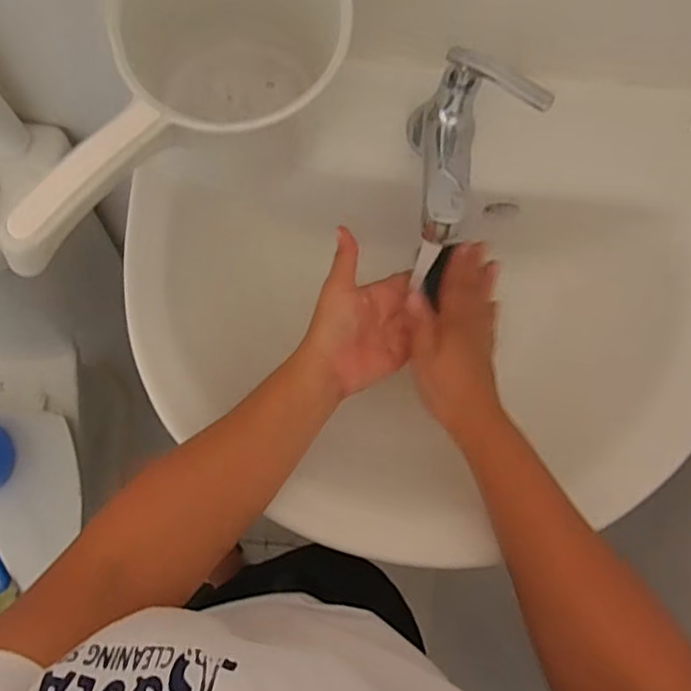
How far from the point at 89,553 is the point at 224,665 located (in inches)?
4.95

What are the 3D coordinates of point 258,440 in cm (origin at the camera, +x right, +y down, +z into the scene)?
(-6.0, 6.3, 39.6)

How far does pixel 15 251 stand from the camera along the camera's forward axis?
1.002 ft

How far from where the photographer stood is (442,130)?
1.554 feet

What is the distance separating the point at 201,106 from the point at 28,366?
64.2 centimetres

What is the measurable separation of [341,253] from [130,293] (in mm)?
165

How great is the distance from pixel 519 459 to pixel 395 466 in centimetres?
8.1

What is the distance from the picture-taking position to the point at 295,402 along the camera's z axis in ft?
1.38

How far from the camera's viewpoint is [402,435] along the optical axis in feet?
1.45

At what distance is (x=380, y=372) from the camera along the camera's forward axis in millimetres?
478

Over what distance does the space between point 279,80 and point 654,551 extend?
52.1 cm

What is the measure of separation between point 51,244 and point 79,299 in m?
0.65

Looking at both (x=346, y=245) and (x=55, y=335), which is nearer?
(x=346, y=245)

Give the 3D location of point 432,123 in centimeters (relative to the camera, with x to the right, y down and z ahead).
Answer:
(5.9, -16.2, 47.3)

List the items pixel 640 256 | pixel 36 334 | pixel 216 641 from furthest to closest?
pixel 36 334, pixel 640 256, pixel 216 641

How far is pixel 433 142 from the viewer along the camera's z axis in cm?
47.1

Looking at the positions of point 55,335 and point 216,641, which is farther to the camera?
point 55,335

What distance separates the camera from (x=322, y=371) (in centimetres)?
43.8

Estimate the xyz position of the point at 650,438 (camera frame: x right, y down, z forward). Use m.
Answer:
(0.219, 0.070, 0.483)

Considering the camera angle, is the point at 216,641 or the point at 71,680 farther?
the point at 216,641

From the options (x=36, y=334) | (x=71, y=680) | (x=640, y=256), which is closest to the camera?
(x=71, y=680)

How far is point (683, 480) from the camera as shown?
58.6cm

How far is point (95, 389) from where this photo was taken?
96.4 cm
